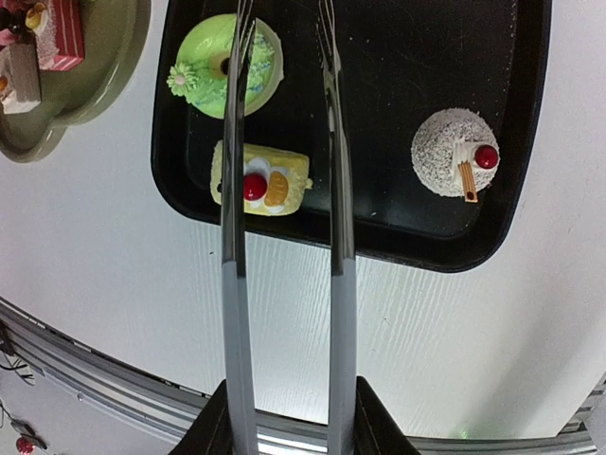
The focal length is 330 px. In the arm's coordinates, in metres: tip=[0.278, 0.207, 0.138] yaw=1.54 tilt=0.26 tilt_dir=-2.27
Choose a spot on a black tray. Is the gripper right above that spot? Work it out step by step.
Black tray: at (419, 57)
Going straight down, the gripper lands at: (335, 243)
Offset right in the image: about 0.053 m
Offset up in the image: about 0.127 m
Image right, in the arm's axes = (cos(yaw), sin(yaw)) = (cos(1.54), sin(1.54)) = (0.031, 1.000)
Image up, in the arm's axes = (-sin(yaw), cos(yaw)) = (-1.000, 0.031)
Move = offset right * image right + offset up * image up = 0.053 * (0.031, 1.000) + 0.127 * (-1.000, 0.031) = (-0.125, 0.057) m
New position = tip + move = (0.278, 0.207) + (-0.125, 0.057) = (0.153, 0.264) m
Length of the move = sqrt((-0.125)^2 + 0.057^2) = 0.137 m
Lined up (within 0.02 m)? 0.137 >= 0.02, so no
